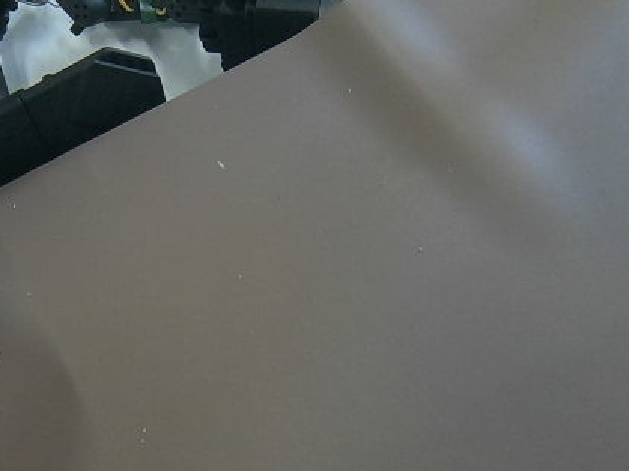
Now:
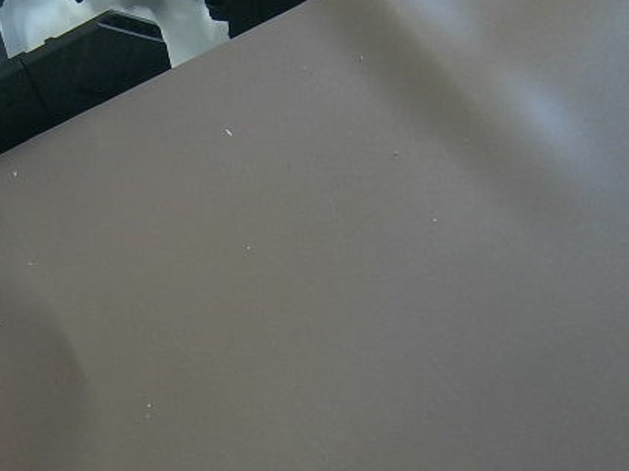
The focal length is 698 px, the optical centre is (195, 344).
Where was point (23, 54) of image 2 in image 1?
[22, 91]
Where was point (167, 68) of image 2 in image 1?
[162, 102]
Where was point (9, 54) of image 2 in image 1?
[9, 89]
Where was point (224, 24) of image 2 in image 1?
[218, 56]
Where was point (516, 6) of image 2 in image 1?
[499, 39]
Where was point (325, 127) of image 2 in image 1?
[314, 157]
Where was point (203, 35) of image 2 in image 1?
[198, 66]
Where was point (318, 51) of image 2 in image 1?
[307, 84]
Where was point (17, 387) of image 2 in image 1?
[16, 413]
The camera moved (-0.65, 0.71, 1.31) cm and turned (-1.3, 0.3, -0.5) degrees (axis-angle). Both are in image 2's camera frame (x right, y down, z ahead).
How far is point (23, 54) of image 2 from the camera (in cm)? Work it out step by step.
In image 1: (22, 91)
Lens distortion: small
Corrected for the turn = (22, 91) rotated by (1.3, -0.3, 0.5) degrees = (19, 71)
Disparity in y = 71 − 54 = 17 px
Pixels from centre = 71 − 344 = -273 px
Depth = (focal length × move down − pixels from centre × move ahead) ÷ disparity = (698 × 0.71 − (-273) × 1.31) ÷ 17 = (495.58 − (-357.63)) ÷ 17 = 853.21 ÷ 17 = 50.2 cm
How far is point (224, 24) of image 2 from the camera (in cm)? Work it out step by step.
In image 1: (218, 56)
Lens distortion: small
Corrected for the turn = (218, 56) rotated by (1.3, -0.3, 0.5) degrees = (217, 38)
Disparity in y = 38 − 24 = 14 px
Pixels from centre = 38 − 344 = -306 px
Depth = (focal length × move down − pixels from centre × move ahead) ÷ disparity = (698 × 0.71 − (-306) × 1.31) ÷ 14 = (495.58 − (-400.86)) ÷ 14 = 896.44 ÷ 14 = 64.0 cm
